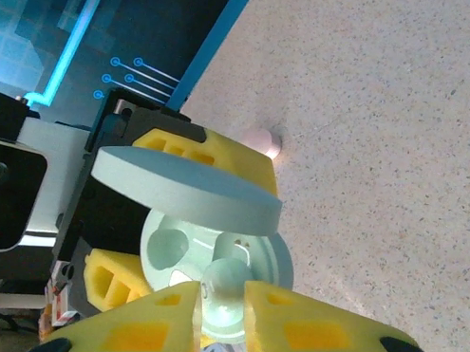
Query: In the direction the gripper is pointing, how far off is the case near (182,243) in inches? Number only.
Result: 1.4
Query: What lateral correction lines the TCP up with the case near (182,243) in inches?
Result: 0.5 to the left
